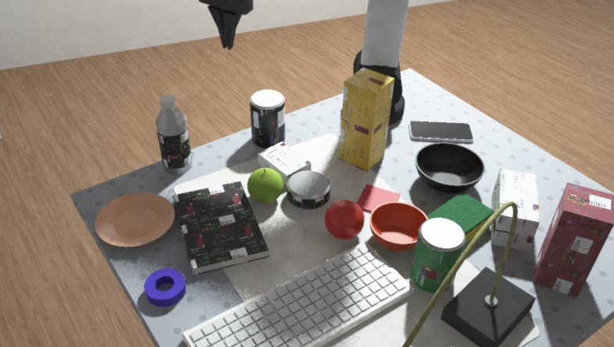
**Question:** Please report the distance between the lens and the can seen at x=267, y=118. Give it in mm. Leave out the unit.
**Answer:** 1210

**Question:** For the log: distance between the spot at pixel x=516, y=324 and the box seen at x=574, y=239 (mm)? Leave out the unit.
**Answer:** 162

**Question:** Say the depth of the tile seen at x=375, y=198. Give it in mm. Leave out the unit.
**Answer:** 1140

**Question:** Does the box seen at x=574, y=239 or the spot at pixel x=449, y=169 sit farther from the camera?
**Answer:** spot at pixel x=449, y=169

**Question:** Give me the range from the camera to the spot at pixel x=383, y=232. Give it in mm. Leave out the unit.
**Answer:** 1068

**Question:** What is the depth value of the spot at pixel x=516, y=324 (mm)? Leave out the unit.
**Answer:** 911

**Question:** closer one? the spot at pixel x=245, y=103 / the spot at pixel x=222, y=276
**Answer:** spot at pixel x=222, y=276

